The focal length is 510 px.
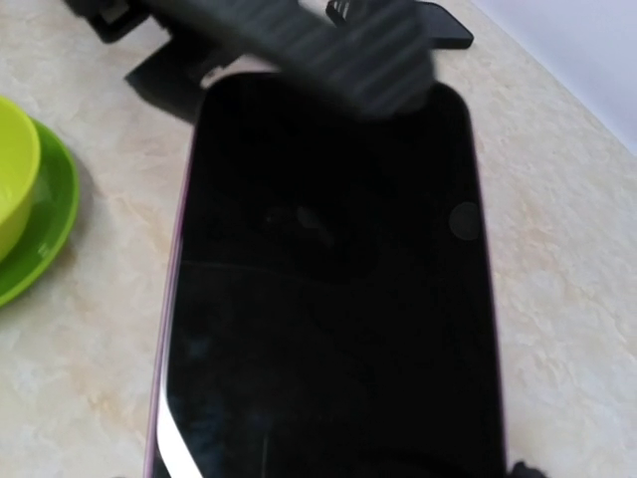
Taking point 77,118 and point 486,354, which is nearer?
point 486,354

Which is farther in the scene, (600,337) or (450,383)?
(600,337)

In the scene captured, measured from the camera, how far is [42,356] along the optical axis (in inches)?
8.42

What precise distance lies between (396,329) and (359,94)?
49mm

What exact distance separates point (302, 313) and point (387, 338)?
1.8 cm

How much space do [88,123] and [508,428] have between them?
309 mm

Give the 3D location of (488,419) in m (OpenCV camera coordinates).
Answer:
(0.035, 0.036, 0.096)

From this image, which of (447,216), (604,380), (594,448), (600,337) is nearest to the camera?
(447,216)

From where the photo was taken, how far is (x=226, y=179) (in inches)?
4.52

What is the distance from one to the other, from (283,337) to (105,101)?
281mm

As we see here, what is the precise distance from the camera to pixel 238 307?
0.10 meters

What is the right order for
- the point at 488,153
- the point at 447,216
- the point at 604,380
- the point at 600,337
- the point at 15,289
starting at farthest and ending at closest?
the point at 488,153, the point at 600,337, the point at 604,380, the point at 15,289, the point at 447,216

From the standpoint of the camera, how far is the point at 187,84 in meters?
0.16

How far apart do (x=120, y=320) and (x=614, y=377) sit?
298 millimetres

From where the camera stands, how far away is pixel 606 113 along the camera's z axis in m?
0.52

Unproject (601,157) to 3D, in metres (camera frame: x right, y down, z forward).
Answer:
(0.278, -0.079, 0.448)

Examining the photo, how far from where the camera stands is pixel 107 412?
208 millimetres

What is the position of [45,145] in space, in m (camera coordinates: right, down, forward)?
(-0.153, -0.053, 0.266)

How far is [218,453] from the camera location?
90 millimetres

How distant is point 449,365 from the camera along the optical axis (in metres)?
0.10

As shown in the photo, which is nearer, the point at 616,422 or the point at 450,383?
the point at 450,383

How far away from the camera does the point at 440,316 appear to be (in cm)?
10.4

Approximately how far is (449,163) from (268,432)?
0.242ft
